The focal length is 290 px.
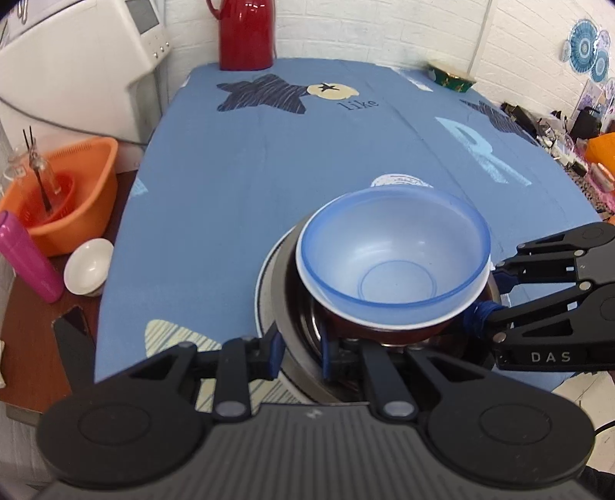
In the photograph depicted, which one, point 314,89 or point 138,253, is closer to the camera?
point 138,253

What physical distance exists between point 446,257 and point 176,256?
22.3 cm

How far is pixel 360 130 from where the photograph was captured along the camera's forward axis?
0.411 m

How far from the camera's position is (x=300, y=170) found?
331 mm

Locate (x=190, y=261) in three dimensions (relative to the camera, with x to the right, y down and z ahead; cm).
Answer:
(-11.5, 0.5, 24.1)

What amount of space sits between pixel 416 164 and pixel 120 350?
40.7 centimetres

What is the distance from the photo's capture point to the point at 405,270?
167 mm

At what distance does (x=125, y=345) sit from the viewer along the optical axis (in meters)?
0.185

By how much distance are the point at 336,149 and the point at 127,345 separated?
33.4 cm

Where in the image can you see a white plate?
[263,285]

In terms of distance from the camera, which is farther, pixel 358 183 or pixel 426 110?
pixel 426 110

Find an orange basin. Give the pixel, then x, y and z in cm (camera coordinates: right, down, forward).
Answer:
(81, 192), at (-56.0, -14.9, 49.4)

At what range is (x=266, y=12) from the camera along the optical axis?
1.565ft

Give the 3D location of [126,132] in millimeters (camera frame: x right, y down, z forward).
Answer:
(-432, -279, 496)

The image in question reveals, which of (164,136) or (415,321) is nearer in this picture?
(415,321)

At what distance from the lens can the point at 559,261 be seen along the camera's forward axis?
0.449 ft

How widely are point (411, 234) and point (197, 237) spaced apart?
19.2 cm

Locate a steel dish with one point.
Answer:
(296, 346)

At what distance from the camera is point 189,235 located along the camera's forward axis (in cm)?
25.8

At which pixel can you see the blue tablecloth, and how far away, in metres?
[269, 185], 0.310 metres

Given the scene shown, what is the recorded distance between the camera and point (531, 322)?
113mm
